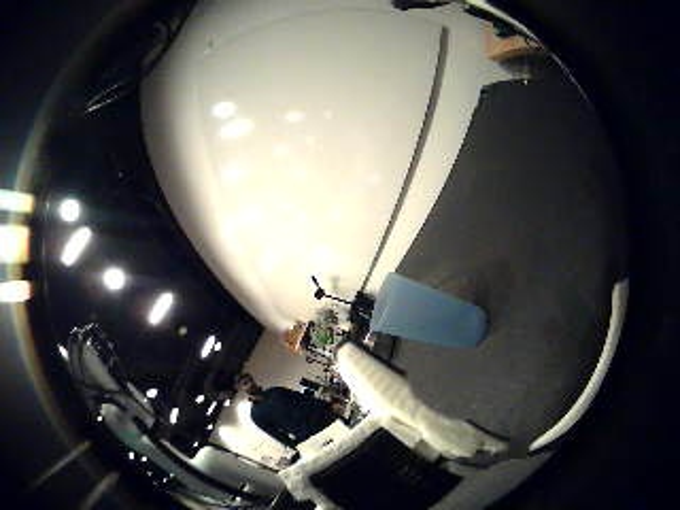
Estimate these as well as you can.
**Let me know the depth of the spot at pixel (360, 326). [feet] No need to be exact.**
~5 feet

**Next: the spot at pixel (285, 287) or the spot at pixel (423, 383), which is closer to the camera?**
the spot at pixel (423, 383)

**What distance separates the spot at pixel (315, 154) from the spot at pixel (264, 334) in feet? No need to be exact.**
~22 feet

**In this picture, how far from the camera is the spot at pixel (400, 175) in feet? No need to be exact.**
~2 feet

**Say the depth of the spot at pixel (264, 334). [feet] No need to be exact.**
~18 feet

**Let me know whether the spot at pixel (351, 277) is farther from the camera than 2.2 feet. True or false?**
true

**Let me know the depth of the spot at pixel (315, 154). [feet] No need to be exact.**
~2 feet

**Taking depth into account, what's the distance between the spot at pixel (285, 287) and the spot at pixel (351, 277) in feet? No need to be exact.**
~3 feet

